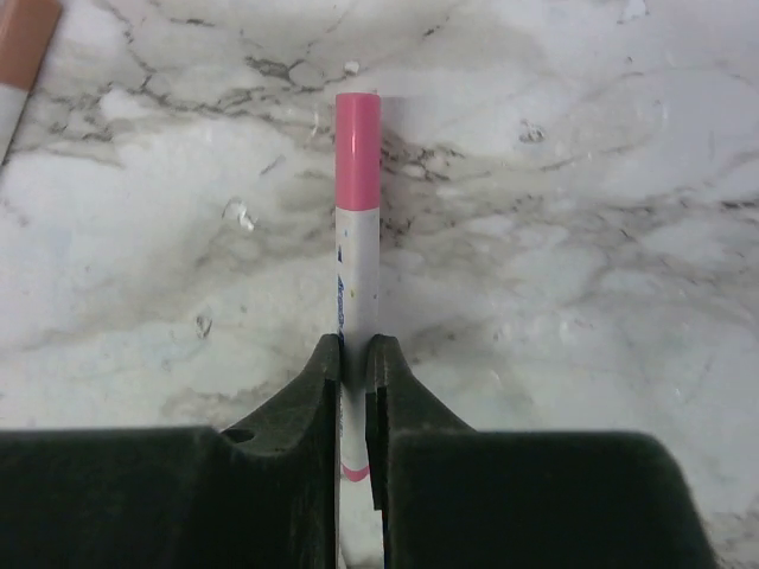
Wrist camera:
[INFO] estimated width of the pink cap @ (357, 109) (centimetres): 1.2
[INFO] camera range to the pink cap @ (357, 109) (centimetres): 11.9
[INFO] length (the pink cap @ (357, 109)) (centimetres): 3.0
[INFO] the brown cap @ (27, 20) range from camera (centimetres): 13.8
